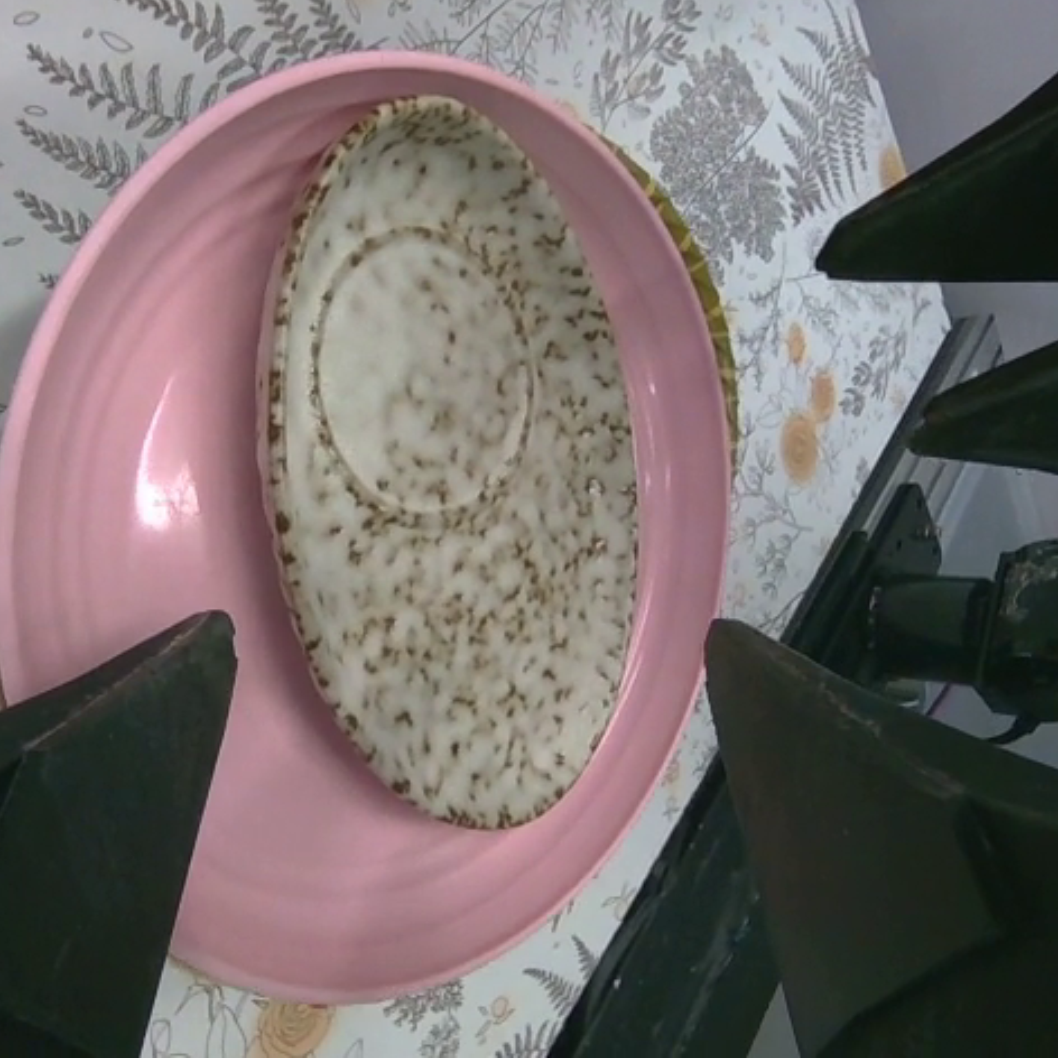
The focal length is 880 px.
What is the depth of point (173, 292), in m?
0.153
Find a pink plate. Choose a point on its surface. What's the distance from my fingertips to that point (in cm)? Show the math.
Where the fingertips would meet: at (467, 634), depth ≈ 14.9 cm
Pink plate: at (326, 895), depth ≈ 18.5 cm
Ahead = object depth − fingertip depth = 18.5 − 14.9 = 3.6 cm
Right of the fingertips ≈ -3.0 cm
Down from the fingertips ≈ 6.0 cm
Total distance = √(ahead² + right² + down²) = √(3.6² + (-3.0)² + 6.0²) = 7.6 cm
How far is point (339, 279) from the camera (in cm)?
18.1
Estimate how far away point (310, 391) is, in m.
0.178
